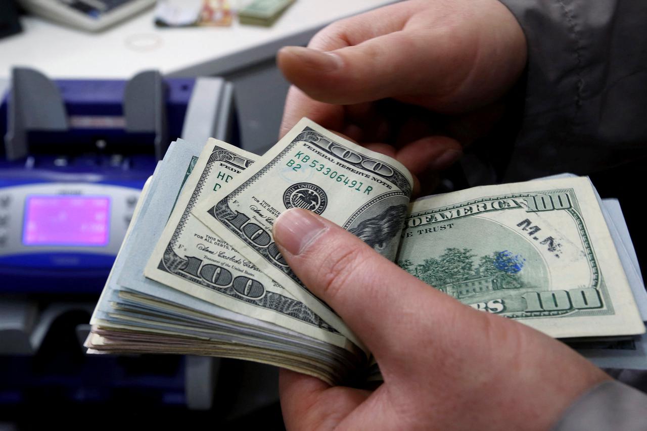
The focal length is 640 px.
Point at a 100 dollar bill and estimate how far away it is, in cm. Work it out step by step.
Pixel: (315, 190)
Edges: (204, 223), (412, 180)
Apparent size = √((412 − 204)² + (223 − 180)²) = 212 px
Actual size ≈ 8.8 cm
Depth = focal length × actual size ÷ apparent size = 640 × 8.8 ÷ 212 = 26.6 cm
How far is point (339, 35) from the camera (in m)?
0.30
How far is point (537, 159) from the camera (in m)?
0.34
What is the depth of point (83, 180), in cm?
32.4
